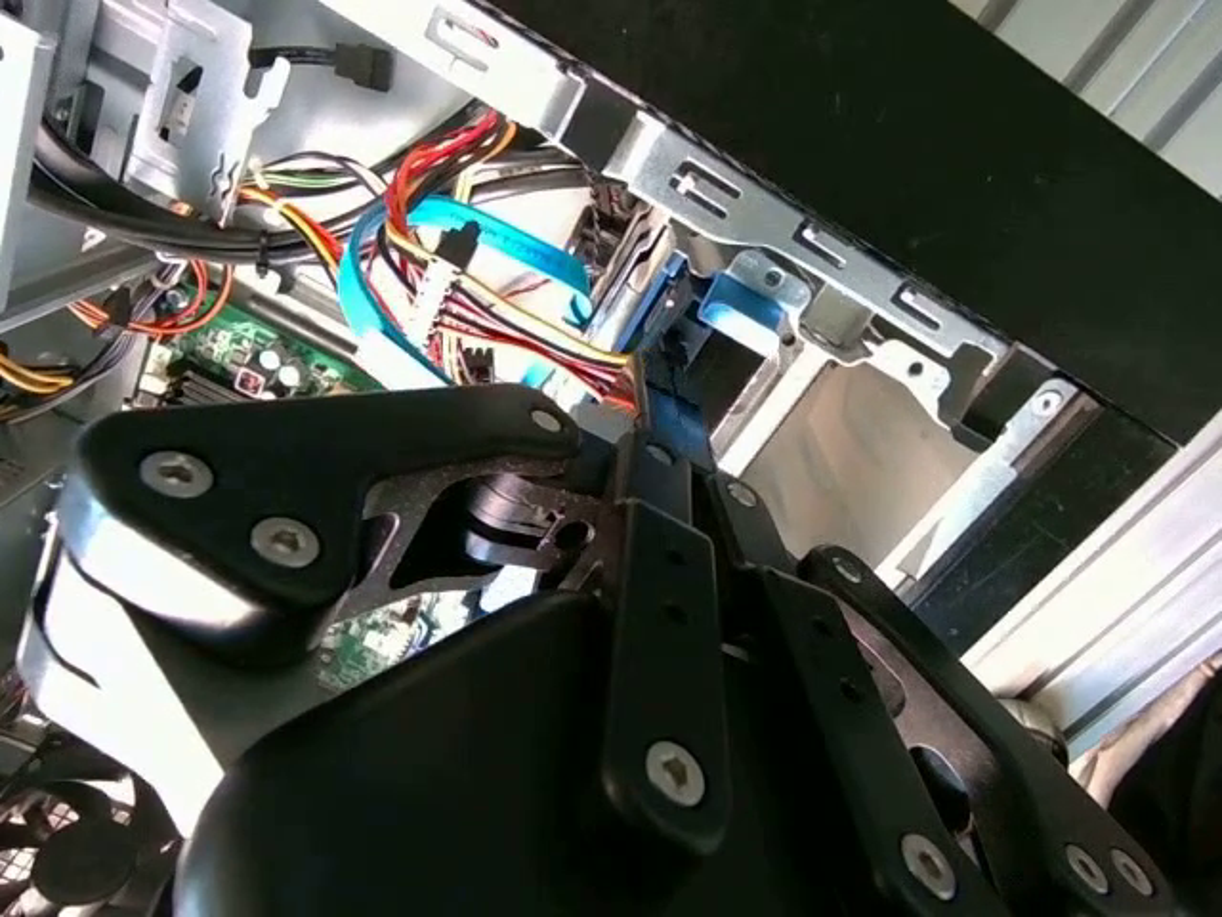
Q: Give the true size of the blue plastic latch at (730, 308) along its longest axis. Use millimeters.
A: 15 millimetres
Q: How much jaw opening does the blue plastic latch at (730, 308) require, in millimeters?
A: 10 millimetres
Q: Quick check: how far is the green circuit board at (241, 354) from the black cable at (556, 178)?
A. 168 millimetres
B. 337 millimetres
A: A
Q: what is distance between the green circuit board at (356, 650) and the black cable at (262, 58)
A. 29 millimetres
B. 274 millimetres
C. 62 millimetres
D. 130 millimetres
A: B
